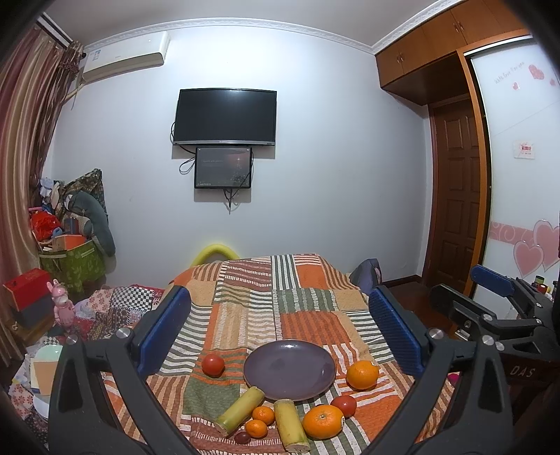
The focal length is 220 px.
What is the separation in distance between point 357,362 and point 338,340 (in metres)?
0.14

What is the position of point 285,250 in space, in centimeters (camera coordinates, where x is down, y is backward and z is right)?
(18.9, -164.9, 3.2)

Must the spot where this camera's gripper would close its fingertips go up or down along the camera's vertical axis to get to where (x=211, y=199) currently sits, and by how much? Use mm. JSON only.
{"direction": "up", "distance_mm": 222}

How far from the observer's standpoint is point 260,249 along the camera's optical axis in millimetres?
1605

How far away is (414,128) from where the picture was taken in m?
1.78

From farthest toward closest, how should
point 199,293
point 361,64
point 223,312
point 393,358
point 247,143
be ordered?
point 361,64 > point 247,143 > point 199,293 > point 223,312 > point 393,358

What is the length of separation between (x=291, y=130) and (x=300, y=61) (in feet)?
2.20

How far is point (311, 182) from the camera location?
1611mm

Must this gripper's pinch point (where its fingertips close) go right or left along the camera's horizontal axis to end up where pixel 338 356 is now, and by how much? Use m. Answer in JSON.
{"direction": "right", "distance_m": 0.131}

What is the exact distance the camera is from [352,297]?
2.387 feet

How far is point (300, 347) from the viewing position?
0.45 meters

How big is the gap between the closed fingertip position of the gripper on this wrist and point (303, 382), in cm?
35.4

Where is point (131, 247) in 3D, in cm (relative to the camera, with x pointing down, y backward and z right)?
(16.8, -136.0, -114.6)

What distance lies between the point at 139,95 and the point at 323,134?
5.007 feet

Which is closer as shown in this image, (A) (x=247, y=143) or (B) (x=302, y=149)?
(A) (x=247, y=143)

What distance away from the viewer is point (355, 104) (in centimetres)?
159.0

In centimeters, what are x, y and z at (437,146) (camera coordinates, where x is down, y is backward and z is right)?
(-83.4, -171.1, 164.5)

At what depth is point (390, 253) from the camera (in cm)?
191.8

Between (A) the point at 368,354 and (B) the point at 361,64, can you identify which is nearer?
(A) the point at 368,354

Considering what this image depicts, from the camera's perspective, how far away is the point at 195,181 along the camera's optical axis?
1347 mm

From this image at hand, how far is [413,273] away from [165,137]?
2.73 metres

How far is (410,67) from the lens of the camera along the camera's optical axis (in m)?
1.17

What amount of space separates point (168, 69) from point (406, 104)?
2.28m

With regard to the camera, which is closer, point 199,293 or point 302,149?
point 199,293

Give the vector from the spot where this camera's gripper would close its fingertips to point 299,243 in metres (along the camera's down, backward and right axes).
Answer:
(0.105, -1.537, 0.141)

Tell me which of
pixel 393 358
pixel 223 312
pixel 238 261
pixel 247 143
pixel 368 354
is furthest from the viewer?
pixel 247 143

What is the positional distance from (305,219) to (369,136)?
94.8 cm
